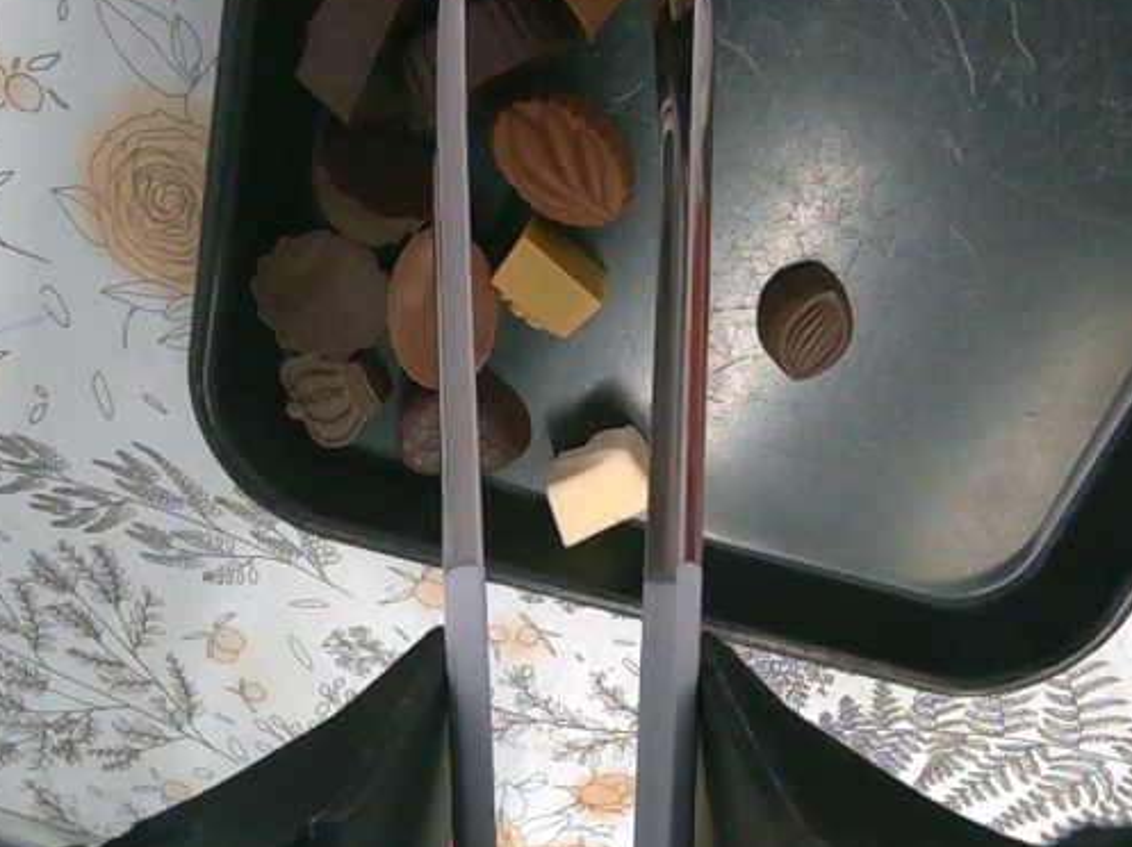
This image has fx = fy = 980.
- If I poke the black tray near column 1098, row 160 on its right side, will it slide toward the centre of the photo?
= yes
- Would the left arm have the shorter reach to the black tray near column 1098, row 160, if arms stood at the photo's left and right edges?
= no
